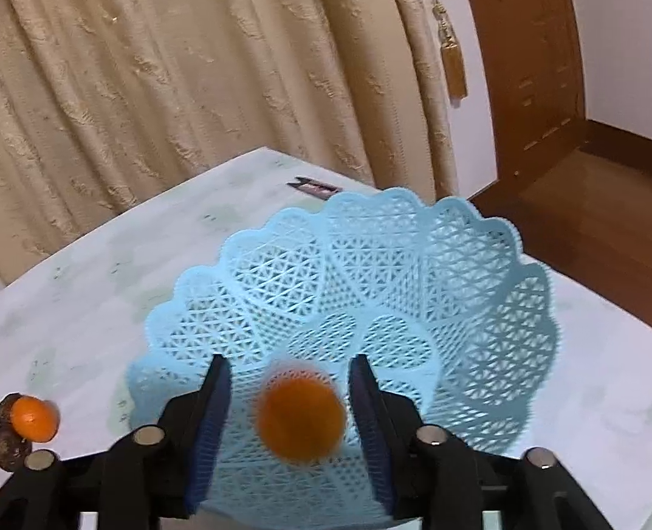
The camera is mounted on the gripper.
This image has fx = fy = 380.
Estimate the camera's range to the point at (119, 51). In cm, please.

56.8 centimetres

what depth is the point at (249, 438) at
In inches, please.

7.0 inches

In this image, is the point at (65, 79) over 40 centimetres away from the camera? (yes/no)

yes

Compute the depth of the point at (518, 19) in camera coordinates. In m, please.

1.182 metres

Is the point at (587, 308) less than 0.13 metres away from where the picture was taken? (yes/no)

no

